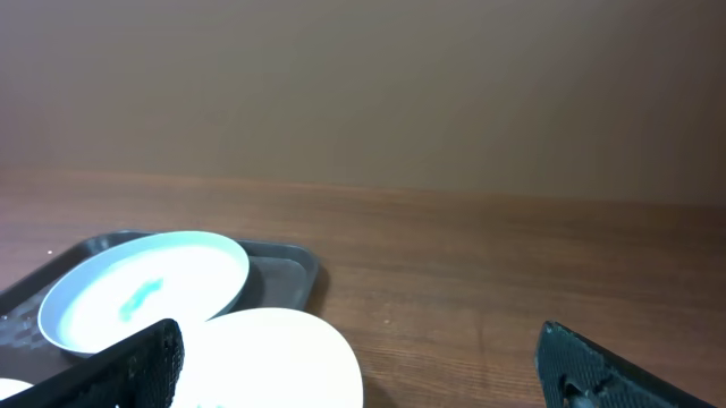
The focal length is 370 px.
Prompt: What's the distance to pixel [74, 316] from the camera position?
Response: Roughly 34.3 cm

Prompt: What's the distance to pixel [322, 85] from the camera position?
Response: Roughly 57.0 cm

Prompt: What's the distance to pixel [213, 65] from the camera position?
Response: Roughly 57.9 cm

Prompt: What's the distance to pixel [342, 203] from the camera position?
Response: Roughly 57.5 cm

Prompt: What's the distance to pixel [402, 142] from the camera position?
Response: Roughly 59.2 cm

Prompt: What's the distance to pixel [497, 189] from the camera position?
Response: Roughly 60.5 cm

